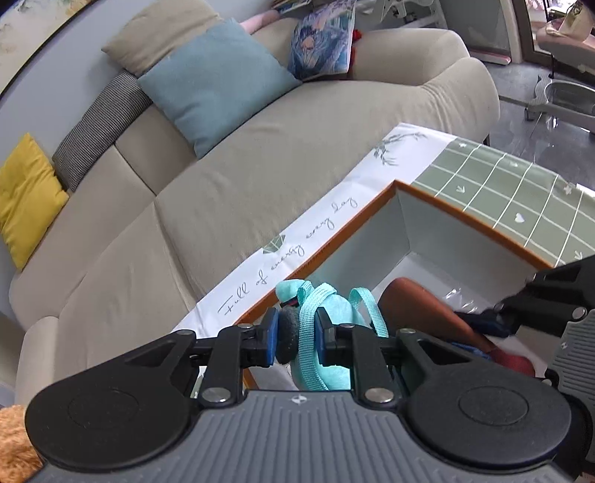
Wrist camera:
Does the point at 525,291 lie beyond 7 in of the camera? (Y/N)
N

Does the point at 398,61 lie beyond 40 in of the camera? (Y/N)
N

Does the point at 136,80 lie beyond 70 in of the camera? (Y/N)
N

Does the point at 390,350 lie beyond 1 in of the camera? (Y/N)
Y

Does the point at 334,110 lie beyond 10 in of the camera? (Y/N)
Y

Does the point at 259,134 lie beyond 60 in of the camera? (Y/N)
N

